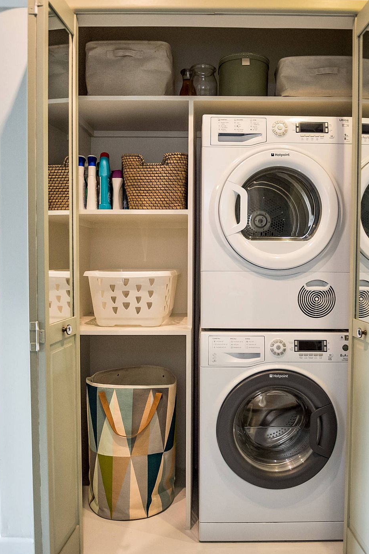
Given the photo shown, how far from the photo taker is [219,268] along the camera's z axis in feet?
6.33

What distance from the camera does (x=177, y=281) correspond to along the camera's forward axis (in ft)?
8.64

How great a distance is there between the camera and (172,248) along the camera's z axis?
260 centimetres

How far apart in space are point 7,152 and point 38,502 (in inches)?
49.9

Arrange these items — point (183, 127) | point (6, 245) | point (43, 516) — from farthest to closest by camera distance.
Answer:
point (183, 127) > point (6, 245) > point (43, 516)

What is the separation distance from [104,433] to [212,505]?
0.56m

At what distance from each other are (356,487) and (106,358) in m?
1.44

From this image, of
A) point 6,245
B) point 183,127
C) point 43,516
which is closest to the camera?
point 43,516

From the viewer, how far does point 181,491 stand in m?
2.42

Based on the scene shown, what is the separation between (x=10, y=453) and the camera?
190cm

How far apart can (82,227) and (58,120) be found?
2.70ft

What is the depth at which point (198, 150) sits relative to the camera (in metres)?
2.60

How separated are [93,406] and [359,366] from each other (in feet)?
3.85

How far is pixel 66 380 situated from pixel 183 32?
6.22 feet

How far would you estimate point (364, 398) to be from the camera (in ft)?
5.59

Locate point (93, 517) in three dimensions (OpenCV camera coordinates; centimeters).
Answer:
(-42, 110, 218)

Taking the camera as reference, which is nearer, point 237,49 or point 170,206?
point 170,206

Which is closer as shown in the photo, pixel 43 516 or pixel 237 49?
pixel 43 516

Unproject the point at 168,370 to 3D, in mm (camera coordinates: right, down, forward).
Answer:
(-83, 491, 2474)

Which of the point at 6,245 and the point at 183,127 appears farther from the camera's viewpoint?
the point at 183,127

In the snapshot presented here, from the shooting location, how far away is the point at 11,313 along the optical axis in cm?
188

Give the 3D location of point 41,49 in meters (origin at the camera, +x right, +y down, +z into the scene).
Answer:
(-0.44, -0.70, 1.49)

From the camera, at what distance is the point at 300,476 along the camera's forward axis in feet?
6.22
